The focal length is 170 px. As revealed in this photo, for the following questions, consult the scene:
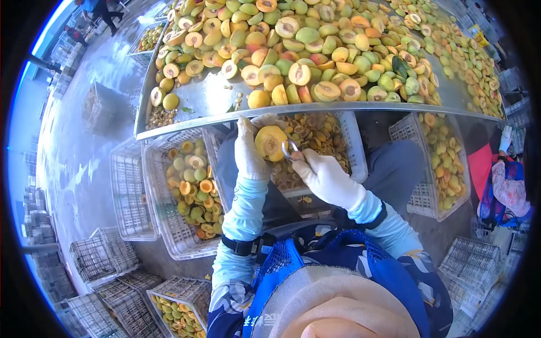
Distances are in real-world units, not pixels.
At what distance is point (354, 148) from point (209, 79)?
0.55 metres

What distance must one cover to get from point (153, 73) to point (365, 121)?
1.00 metres

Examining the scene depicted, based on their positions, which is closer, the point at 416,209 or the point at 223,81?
the point at 223,81

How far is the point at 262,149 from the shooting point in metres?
0.30

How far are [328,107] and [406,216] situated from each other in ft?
2.49

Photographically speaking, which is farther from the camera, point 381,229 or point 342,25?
point 342,25

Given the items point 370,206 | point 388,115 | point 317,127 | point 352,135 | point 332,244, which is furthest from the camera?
point 388,115

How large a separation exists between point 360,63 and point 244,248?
53.5 cm

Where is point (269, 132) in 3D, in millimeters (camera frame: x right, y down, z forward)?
(-7, -53, 306)

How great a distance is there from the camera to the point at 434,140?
1.675 feet

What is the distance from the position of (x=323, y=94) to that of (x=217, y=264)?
1.440 ft

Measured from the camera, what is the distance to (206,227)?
0.76 meters

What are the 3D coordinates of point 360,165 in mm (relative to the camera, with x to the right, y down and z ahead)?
(304, 12, 548)

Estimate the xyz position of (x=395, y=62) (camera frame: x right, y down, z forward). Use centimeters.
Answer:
(37.0, -30.2, 36.1)

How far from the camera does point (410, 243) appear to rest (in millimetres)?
232

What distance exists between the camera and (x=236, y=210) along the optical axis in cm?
31.0

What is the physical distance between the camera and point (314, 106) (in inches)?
15.72

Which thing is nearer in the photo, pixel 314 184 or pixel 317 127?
pixel 314 184

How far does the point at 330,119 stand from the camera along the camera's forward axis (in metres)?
0.69

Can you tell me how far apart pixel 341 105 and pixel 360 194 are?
9.22 inches

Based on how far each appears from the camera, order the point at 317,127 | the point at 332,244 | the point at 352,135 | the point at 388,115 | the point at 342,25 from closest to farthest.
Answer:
1. the point at 332,244
2. the point at 342,25
3. the point at 352,135
4. the point at 317,127
5. the point at 388,115

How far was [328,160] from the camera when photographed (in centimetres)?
27.3

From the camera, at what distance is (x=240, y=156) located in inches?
11.22
